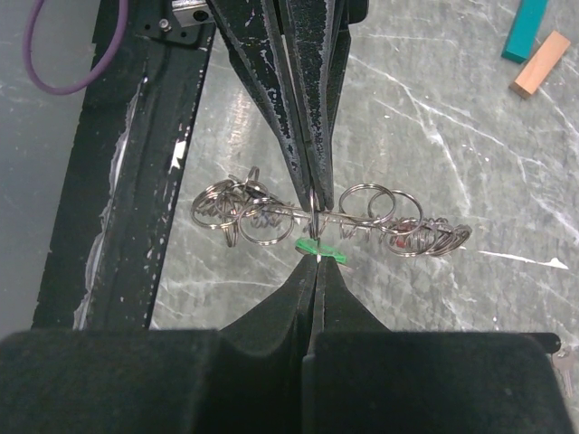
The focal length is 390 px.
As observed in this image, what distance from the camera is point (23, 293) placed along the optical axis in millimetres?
444

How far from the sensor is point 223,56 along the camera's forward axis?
44.3cm

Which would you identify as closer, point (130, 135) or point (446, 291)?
point (446, 291)

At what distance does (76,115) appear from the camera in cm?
44.9

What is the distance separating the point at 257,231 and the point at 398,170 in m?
0.167

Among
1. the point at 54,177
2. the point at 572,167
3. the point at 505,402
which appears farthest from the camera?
the point at 54,177

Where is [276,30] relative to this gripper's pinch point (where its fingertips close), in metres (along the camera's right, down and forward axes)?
(-0.015, -0.072, -0.035)

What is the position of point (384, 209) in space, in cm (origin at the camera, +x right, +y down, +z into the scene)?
(10.4, -0.8, 41.7)

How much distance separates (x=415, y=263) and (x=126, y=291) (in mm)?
310

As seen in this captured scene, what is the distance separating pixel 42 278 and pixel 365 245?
0.342m

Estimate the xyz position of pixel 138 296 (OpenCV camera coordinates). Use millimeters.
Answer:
(-158, 84, 436)

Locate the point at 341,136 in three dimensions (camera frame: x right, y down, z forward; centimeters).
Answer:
(5.8, -8.8, 42.5)

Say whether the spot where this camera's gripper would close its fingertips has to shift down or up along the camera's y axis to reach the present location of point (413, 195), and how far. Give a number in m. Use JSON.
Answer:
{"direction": "up", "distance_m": 0.041}

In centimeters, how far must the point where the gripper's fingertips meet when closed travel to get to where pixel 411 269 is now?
29.1

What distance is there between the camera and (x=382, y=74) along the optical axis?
42.4cm

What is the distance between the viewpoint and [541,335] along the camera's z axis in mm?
391

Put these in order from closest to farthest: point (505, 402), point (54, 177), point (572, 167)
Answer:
point (505, 402) → point (572, 167) → point (54, 177)

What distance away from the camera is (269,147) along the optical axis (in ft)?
1.418

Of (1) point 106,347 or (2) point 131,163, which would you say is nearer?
(1) point 106,347

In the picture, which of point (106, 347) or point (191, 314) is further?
point (191, 314)

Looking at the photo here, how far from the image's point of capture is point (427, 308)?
40.8 cm

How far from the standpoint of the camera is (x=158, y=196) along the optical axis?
0.439 metres

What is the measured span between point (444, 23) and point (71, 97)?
41.9cm

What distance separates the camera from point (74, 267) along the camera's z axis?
439 mm

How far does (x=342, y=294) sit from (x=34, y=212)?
45.1cm

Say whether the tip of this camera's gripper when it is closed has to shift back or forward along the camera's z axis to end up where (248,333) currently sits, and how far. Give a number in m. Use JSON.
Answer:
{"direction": "back", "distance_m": 0.073}

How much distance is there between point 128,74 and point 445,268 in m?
0.403
